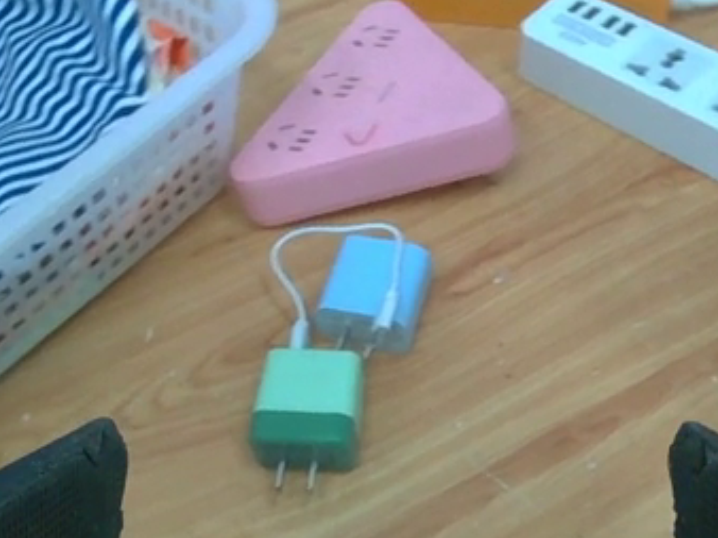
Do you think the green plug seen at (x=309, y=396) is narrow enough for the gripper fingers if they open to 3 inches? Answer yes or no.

yes

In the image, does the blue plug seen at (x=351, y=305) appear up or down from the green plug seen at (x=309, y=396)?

up

